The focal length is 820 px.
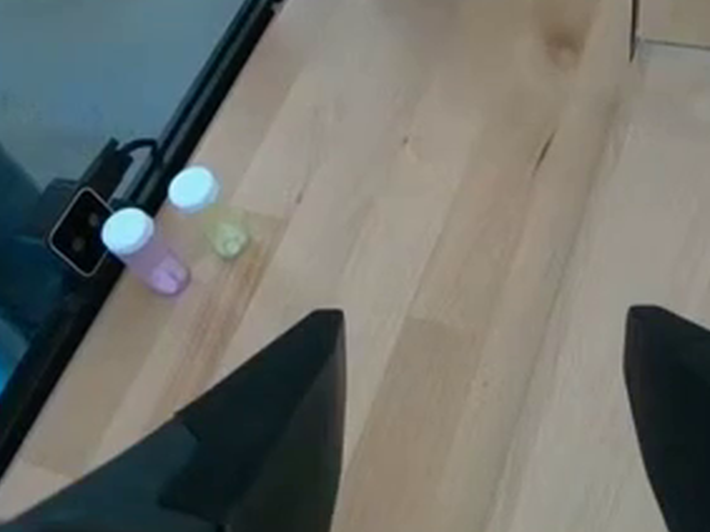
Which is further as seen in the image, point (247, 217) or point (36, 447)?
point (247, 217)

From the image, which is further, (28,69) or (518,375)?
(28,69)

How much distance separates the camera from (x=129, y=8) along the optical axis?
6.841 ft

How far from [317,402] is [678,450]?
4.3 centimetres

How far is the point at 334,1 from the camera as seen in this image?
0.60 metres

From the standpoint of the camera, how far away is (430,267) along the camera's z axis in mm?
462

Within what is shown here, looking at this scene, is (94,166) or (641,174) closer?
(641,174)

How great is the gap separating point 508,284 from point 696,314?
4.32 inches

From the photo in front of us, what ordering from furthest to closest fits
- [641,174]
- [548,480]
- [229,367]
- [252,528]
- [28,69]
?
[28,69] → [229,367] → [641,174] → [548,480] → [252,528]

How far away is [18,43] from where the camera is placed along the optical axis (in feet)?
7.00

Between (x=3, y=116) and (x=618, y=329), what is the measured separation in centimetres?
191.8

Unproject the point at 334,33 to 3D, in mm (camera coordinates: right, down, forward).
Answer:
(-14, -169, 585)

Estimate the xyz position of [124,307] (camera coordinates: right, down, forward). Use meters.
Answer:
(-0.139, 0.024, 0.511)

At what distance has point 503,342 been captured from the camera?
42.7 centimetres

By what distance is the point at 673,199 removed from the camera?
1.288ft

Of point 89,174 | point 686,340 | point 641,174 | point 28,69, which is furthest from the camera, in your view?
point 28,69

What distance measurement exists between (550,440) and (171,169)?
32.5cm

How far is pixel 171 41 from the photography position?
1.97 metres

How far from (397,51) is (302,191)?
0.417 ft

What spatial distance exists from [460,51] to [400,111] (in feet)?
0.20

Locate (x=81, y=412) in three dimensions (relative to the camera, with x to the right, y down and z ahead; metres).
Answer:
(-0.154, 0.082, 0.482)

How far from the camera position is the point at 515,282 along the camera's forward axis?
0.44 m

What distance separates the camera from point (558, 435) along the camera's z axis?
0.35 meters
